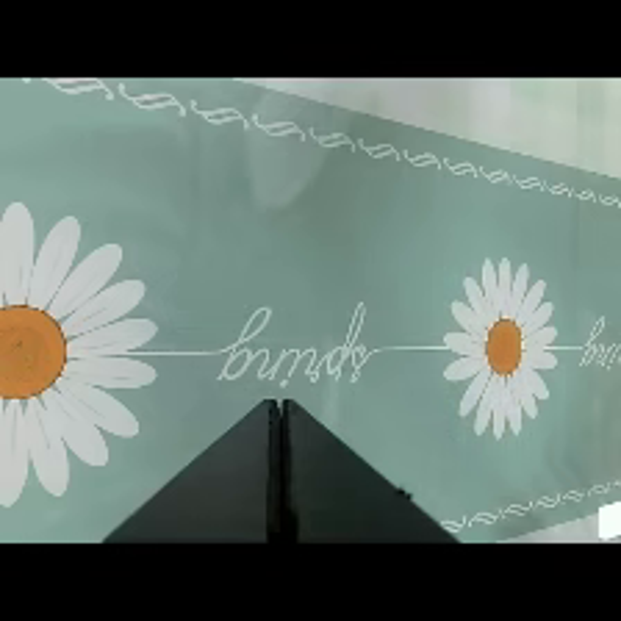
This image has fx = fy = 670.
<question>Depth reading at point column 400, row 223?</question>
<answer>around 39.2 centimetres</answer>
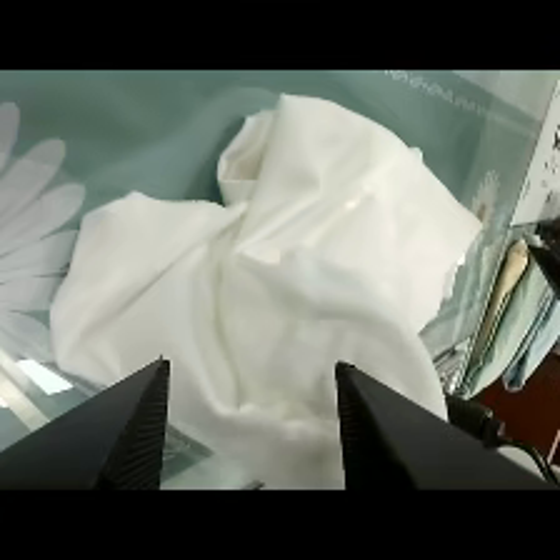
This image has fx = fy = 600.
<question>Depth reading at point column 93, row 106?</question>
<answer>around 21.8 centimetres</answer>
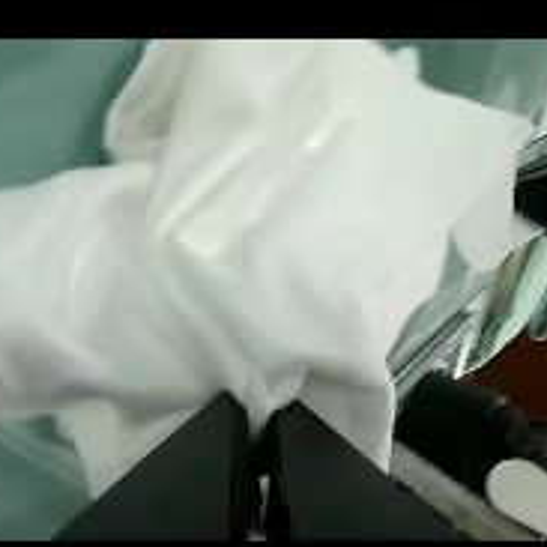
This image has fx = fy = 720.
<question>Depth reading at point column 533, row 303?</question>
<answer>around 100.8 centimetres</answer>
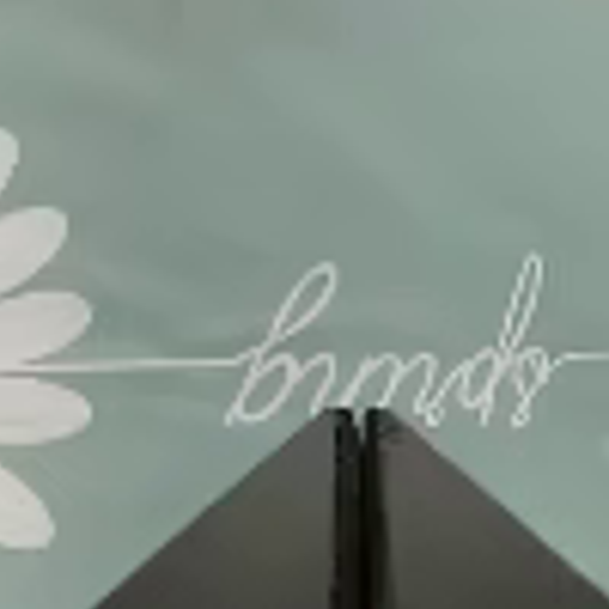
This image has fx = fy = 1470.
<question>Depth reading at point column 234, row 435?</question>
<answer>around 33.4 centimetres</answer>
